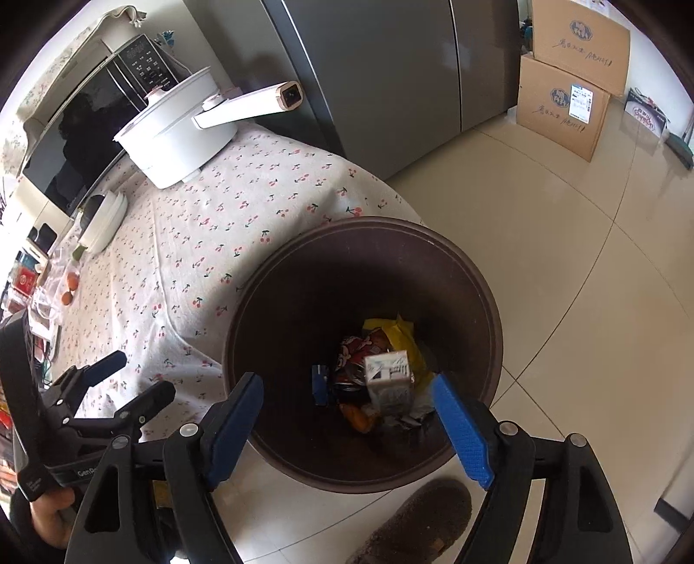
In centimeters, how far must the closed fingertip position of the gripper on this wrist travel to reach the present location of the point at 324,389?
28.5

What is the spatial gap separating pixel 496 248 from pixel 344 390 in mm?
437

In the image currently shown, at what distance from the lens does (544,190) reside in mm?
540

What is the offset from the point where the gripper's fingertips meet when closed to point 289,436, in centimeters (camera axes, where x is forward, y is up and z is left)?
(11.9, -10.0, 6.3)

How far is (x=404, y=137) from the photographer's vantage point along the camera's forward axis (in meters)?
0.532

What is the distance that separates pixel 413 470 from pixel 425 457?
20 mm

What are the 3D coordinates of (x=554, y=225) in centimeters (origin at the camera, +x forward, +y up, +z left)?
(49.7, 19.7, -50.9)

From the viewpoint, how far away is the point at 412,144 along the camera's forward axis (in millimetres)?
563

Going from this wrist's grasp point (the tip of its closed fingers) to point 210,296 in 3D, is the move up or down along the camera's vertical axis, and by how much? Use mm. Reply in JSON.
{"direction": "up", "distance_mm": 45}

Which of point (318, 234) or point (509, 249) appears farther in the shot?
point (509, 249)

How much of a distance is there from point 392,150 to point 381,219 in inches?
15.94

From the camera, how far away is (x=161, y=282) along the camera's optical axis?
10.80 inches

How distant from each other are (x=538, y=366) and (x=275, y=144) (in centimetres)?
60.3

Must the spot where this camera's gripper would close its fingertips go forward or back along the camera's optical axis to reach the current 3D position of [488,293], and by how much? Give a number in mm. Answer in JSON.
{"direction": "forward", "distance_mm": 72}

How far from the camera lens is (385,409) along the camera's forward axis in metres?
0.375

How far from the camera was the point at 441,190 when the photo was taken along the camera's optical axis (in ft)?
2.003

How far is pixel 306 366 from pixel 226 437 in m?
0.324

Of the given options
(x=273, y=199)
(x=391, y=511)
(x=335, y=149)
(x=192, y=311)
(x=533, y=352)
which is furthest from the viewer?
(x=335, y=149)

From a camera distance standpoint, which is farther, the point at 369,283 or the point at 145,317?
the point at 369,283

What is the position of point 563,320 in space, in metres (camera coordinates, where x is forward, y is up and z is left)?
(0.419, -0.031, -0.442)

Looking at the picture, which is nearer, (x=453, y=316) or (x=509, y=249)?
(x=453, y=316)

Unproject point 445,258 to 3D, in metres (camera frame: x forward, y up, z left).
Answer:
(0.239, 0.044, -0.091)

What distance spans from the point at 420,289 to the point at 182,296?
0.912ft

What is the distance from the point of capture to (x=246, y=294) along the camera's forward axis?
10.41 inches

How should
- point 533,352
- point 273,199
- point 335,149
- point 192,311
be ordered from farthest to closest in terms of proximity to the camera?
1. point 335,149
2. point 533,352
3. point 273,199
4. point 192,311

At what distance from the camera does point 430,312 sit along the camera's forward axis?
0.345 metres

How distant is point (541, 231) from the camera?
50.2 centimetres
